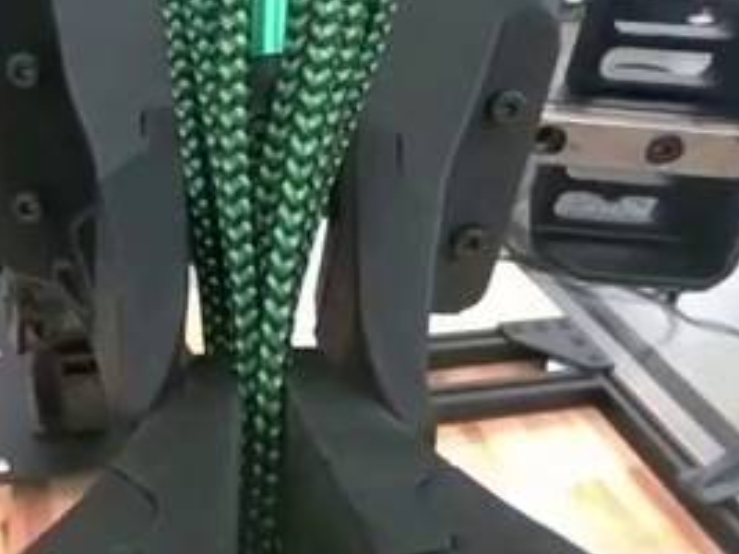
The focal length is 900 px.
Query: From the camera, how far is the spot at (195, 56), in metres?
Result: Approx. 0.103 m.
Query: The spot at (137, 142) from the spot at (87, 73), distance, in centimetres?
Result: Approx. 1.5 cm.
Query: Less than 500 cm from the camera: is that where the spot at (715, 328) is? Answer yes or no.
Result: Yes.
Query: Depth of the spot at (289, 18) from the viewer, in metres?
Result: Approx. 0.103 m.
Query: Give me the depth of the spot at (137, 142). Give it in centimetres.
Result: Approx. 11.3 cm.
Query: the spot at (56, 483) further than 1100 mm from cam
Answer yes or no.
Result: No.
